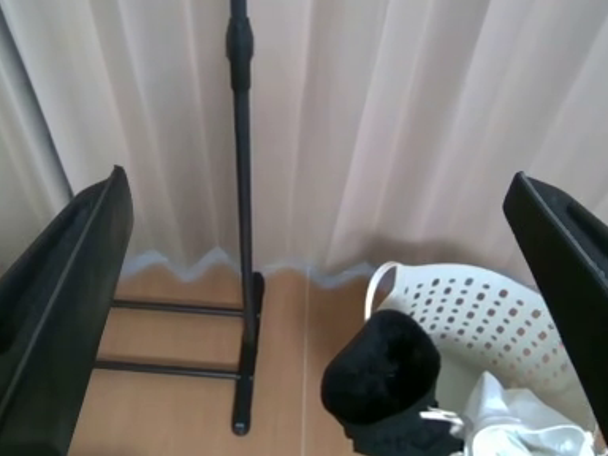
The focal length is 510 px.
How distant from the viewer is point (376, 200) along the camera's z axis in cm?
120.0

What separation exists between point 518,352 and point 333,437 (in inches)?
17.39

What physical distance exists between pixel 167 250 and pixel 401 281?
644mm

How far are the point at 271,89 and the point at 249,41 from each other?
343 millimetres

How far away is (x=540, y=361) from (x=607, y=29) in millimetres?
641

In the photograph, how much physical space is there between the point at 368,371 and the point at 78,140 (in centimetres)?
71.4

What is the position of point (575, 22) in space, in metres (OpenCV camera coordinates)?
(0.425, -0.321, 0.814)

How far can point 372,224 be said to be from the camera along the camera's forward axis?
4.161ft

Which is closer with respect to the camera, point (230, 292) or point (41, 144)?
point (41, 144)

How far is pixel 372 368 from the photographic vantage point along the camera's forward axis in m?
0.881

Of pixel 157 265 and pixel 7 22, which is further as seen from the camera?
pixel 157 265

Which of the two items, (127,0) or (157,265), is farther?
(157,265)

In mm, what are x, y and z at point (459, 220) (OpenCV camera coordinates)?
(369, -17, 1239)

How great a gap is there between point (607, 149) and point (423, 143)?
35.6 centimetres

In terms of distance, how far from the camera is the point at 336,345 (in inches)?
50.97

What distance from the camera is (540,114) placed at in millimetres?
964

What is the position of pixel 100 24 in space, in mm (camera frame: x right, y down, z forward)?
(-347, -347, 857)

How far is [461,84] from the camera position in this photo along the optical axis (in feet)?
2.943

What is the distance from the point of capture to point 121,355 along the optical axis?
4.046 ft

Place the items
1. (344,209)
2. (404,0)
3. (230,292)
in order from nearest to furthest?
1. (404,0)
2. (344,209)
3. (230,292)

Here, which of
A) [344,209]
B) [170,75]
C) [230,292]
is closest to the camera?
[170,75]

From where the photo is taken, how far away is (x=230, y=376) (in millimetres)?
1203

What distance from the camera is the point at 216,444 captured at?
112.2 centimetres
